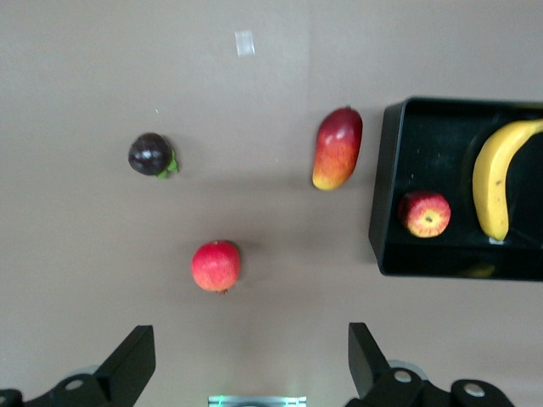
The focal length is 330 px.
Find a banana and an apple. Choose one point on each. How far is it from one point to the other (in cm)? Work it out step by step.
Banana: at (492, 178), depth ≈ 47.9 cm
Apple: at (425, 213), depth ≈ 46.8 cm
Difference across the image ≈ 11.6 cm
Depth difference = 47.9 − 46.8 = 1.1 cm
Total distance = √(difference across the image² + depth difference²) = √(11.6² + 1.1²) = 11.7 cm
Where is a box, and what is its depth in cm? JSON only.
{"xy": [383, 195], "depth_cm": 45.8}
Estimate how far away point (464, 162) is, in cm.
51.1
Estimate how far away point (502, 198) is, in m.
0.490
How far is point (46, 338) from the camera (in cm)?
62.1
